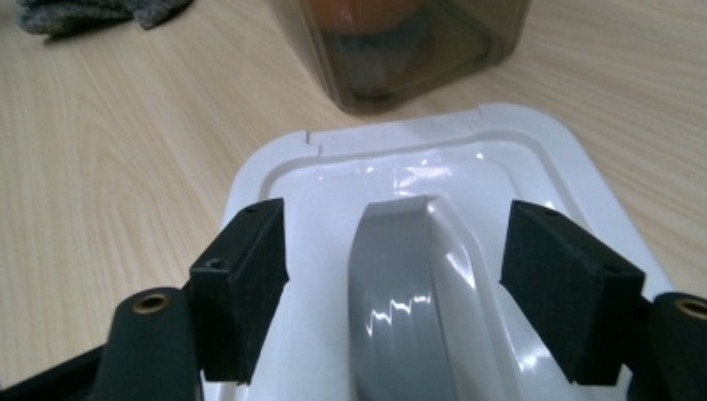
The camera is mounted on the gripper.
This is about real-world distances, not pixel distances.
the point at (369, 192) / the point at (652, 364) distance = 13 cm.
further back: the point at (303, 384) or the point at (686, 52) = The point at (686, 52).
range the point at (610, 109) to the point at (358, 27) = 14 cm.
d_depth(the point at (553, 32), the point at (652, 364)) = 19 cm.
